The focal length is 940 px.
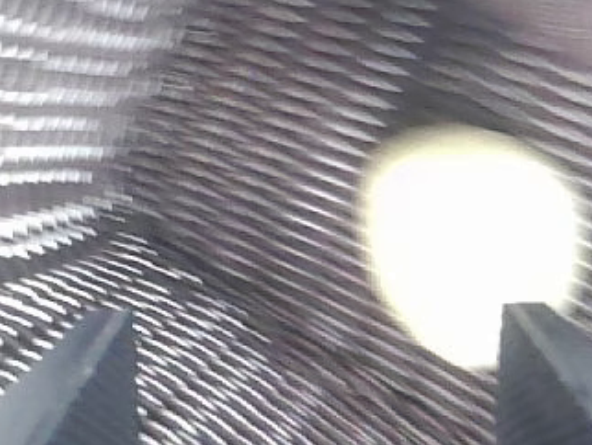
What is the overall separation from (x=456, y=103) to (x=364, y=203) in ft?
0.128

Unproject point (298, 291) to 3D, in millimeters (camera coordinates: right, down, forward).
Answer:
(1, 20, 282)

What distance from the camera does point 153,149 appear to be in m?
0.299

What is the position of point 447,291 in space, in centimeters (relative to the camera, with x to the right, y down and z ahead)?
(4.2, 1.9, 26.6)

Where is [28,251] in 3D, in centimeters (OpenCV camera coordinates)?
(-8.0, 0.8, 28.6)

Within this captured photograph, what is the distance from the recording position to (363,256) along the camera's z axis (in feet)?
0.902

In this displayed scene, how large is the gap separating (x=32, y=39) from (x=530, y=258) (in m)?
0.153

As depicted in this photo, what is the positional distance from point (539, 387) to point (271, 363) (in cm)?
18.5

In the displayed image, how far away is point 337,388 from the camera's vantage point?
277 millimetres

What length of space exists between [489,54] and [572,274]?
0.213 feet

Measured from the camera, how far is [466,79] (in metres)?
0.266

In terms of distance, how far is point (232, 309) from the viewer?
289 millimetres

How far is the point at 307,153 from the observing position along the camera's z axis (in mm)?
281

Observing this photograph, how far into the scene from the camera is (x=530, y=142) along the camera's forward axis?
0.852 ft

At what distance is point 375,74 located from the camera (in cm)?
27.5

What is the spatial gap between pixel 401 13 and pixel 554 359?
0.618ft

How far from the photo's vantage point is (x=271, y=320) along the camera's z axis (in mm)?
285
